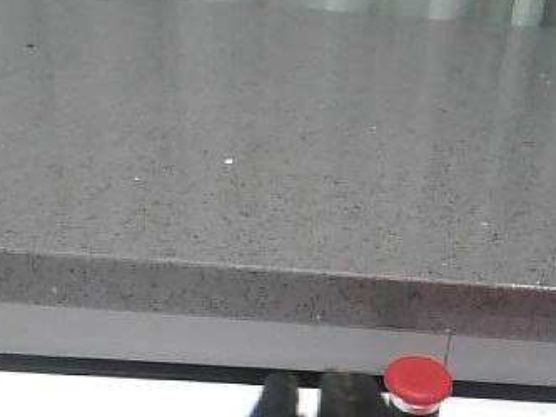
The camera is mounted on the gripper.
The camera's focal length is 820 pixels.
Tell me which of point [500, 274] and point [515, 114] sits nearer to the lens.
point [500, 274]
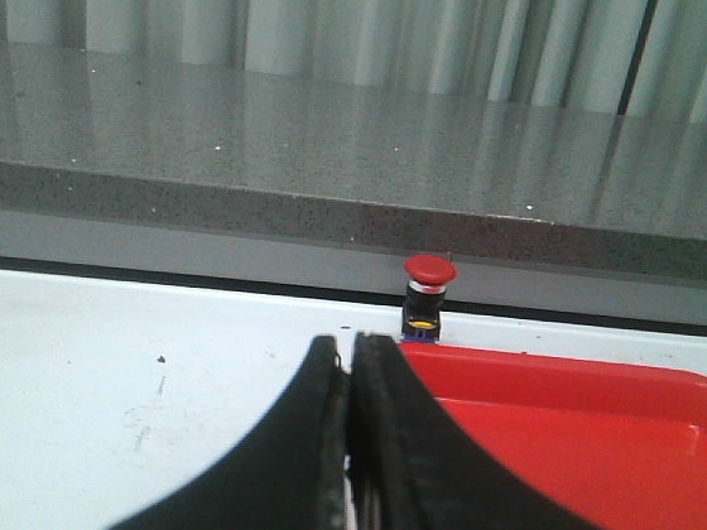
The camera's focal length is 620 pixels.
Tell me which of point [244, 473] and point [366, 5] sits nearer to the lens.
point [244, 473]
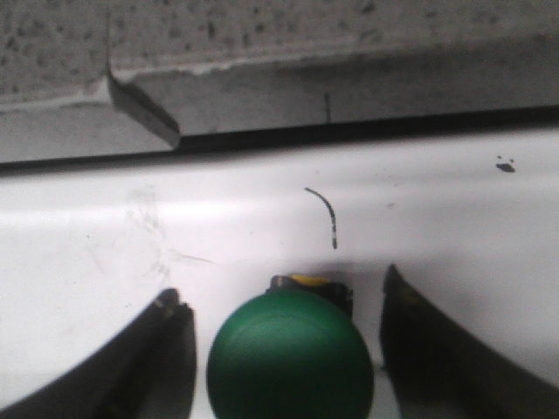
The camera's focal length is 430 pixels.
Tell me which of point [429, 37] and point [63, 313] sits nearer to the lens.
point [429, 37]
